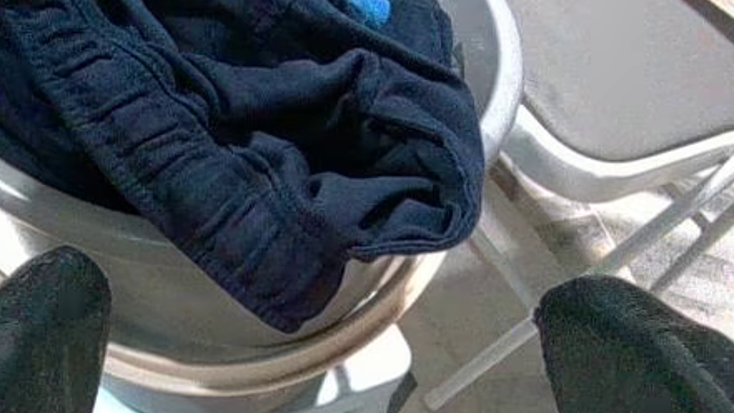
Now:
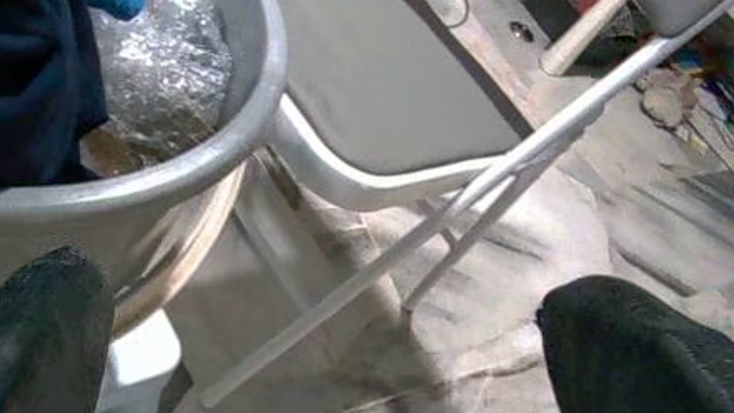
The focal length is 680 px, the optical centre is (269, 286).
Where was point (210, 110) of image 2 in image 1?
hidden
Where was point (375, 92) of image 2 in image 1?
[606, 71]
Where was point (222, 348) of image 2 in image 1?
[443, 348]
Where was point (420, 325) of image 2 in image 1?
hidden
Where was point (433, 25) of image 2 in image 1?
out of view
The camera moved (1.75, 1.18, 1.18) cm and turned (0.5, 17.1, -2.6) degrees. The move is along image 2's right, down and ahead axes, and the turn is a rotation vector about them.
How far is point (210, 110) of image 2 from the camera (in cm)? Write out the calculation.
Same point in image 1: hidden, so can't triangulate
Depth: about 38.9 cm
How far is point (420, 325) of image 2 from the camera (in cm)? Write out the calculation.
Same point in image 1: hidden, so can't triangulate
Depth: about 115.8 cm
